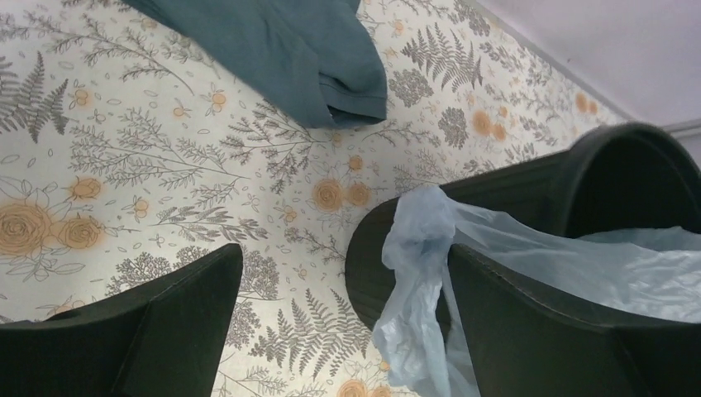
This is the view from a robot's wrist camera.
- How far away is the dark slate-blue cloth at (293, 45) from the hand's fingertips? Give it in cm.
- 29.7 cm away.
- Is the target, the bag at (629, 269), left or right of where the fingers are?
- That's right.
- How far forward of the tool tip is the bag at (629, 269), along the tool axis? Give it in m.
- Still 0.007 m.
